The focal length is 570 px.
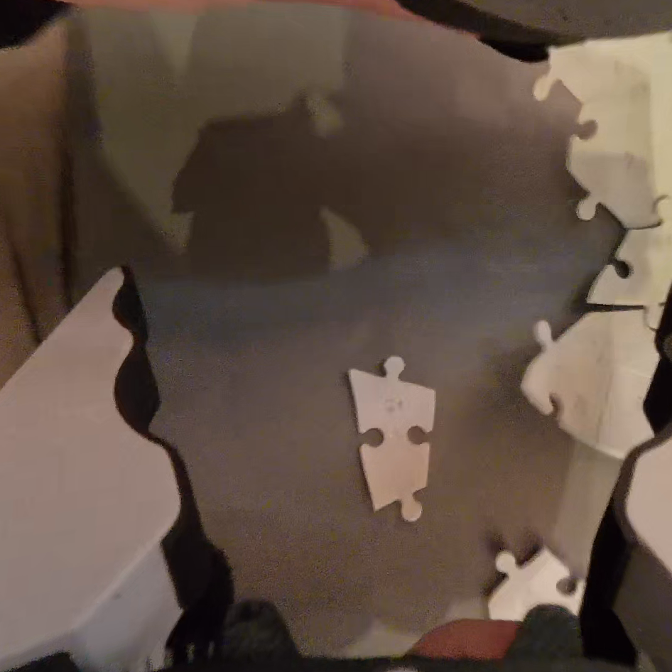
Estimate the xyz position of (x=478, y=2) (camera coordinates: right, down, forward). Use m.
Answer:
(0.015, -0.034, 0.055)

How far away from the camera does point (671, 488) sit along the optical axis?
0.071 meters

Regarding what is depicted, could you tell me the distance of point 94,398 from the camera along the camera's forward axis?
0.093 metres

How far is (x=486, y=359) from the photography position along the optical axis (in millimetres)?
164

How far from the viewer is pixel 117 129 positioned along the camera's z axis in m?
0.185

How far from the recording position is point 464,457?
6.48 inches

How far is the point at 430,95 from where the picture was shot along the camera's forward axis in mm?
168

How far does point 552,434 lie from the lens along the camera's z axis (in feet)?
0.526

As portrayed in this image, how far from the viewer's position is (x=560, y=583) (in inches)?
6.25

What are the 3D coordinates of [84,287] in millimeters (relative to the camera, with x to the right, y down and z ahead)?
(-77, -16, 188)

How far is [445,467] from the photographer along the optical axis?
0.543ft

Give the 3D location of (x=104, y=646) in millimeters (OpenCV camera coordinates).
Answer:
(-24, 32, 65)
